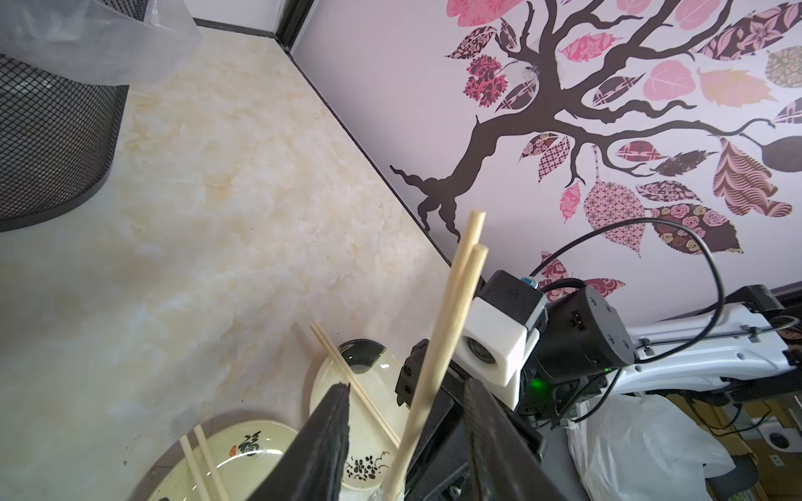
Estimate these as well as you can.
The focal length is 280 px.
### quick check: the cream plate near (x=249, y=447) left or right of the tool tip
Left.

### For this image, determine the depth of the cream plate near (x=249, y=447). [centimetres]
26.2cm.

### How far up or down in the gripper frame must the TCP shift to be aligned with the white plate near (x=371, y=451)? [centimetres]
28.0cm down.

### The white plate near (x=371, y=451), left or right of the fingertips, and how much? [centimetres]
3.9cm left.

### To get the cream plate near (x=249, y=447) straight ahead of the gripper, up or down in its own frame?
Down.

